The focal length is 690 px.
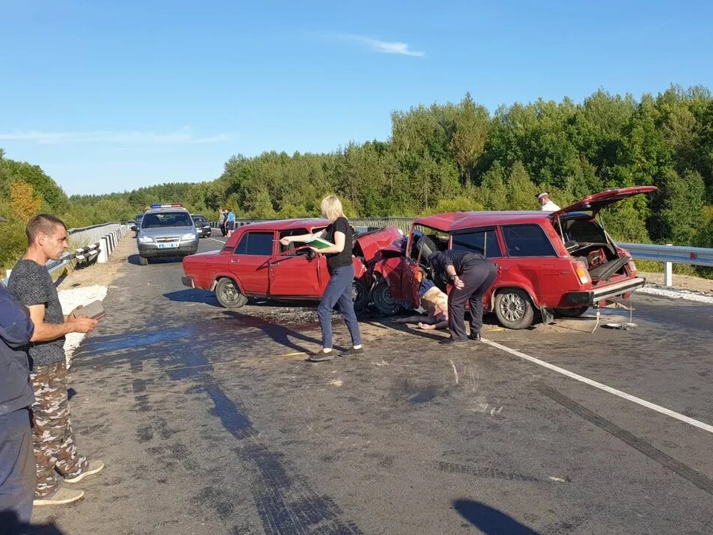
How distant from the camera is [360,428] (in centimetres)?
592

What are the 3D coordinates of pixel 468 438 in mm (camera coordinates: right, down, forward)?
(908, 1389, 5544)

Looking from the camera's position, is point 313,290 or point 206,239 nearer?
point 313,290

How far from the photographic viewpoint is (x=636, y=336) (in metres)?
9.18

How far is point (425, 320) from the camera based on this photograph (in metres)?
10.5

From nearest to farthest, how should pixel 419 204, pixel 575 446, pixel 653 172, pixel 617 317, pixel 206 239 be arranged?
pixel 575 446
pixel 617 317
pixel 206 239
pixel 419 204
pixel 653 172

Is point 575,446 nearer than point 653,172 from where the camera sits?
Yes

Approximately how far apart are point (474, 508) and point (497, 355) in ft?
13.8

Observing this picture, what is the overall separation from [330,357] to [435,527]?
4505 mm

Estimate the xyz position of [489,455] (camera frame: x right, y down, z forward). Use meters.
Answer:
(1.01, 1.42, 5.15)

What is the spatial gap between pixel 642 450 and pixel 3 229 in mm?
25338

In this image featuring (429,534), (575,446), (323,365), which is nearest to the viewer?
(429,534)

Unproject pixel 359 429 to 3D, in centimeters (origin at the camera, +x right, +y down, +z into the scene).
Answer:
(2, 139, 589)

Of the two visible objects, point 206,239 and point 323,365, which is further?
point 206,239

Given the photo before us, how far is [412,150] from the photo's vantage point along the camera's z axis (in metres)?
66.9

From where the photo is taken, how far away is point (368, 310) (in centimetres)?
1181

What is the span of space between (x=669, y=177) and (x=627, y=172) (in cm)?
373

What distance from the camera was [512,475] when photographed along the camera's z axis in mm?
4759

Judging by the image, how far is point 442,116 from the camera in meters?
72.4

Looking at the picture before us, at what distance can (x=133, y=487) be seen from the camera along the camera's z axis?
489cm

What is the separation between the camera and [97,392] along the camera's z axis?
7.59 metres

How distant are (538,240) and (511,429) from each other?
4365mm

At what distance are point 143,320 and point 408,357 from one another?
6012 mm
